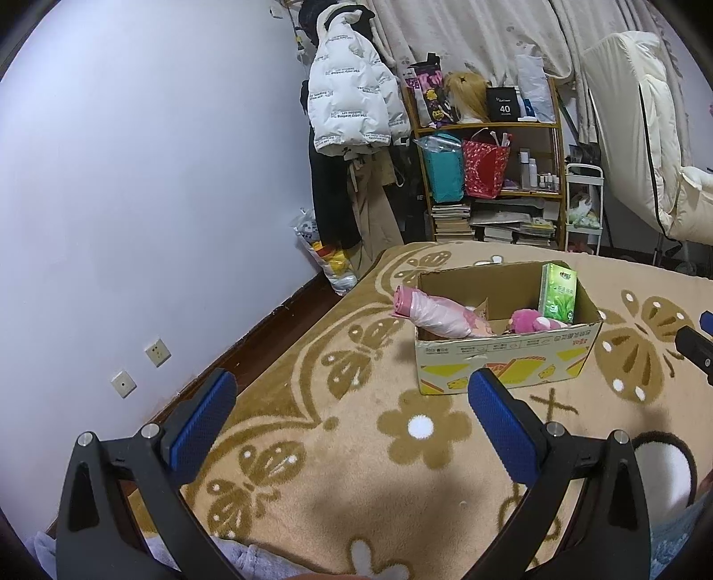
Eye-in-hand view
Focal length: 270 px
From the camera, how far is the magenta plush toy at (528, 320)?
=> It's about 0.277 m away.
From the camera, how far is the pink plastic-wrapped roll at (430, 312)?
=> It's about 0.305 m away.
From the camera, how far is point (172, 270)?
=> It's about 0.905 m away.
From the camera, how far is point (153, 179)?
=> It's about 0.770 m away.
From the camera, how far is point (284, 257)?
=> It's about 1.356 m away.
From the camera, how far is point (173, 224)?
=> It's about 0.878 m away.
